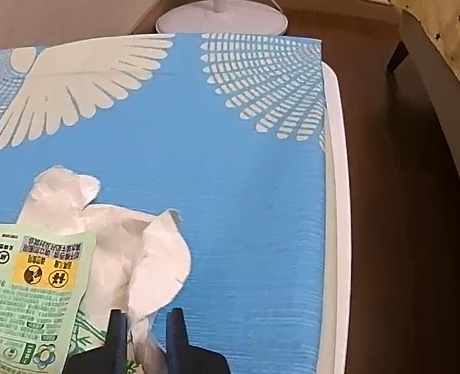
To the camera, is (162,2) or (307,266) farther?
(162,2)

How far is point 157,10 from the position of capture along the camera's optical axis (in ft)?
3.68

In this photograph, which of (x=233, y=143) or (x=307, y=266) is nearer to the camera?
(x=307, y=266)

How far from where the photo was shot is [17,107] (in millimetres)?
276

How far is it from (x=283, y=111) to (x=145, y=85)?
0.11 meters

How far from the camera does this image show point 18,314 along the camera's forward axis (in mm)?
142

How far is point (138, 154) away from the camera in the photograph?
226 mm

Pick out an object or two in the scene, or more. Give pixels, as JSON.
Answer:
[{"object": "white paper", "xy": [140, 257]}]

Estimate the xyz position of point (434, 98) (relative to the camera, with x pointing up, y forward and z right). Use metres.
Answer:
(0.163, 0.614, 0.374)

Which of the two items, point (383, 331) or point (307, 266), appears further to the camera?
point (383, 331)

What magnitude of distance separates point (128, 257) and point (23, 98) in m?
0.20

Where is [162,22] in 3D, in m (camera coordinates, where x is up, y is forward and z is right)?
(0.500, 1.080, -0.181)

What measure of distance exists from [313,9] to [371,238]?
91.3 centimetres

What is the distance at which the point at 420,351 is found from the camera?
461mm

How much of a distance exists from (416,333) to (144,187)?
0.47 m

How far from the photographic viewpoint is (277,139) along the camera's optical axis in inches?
8.82

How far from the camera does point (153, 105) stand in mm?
260

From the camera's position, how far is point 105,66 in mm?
300
